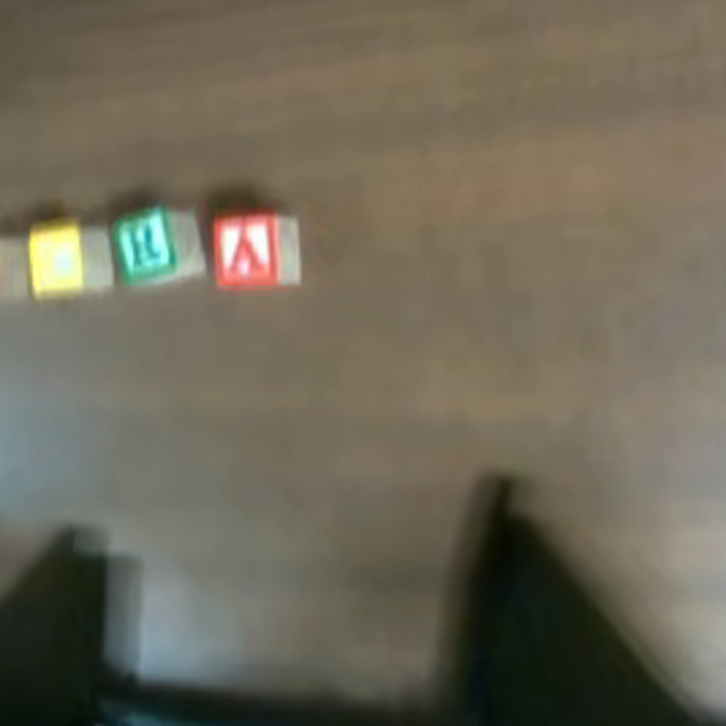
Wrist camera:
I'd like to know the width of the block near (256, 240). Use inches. about 1.4 inches
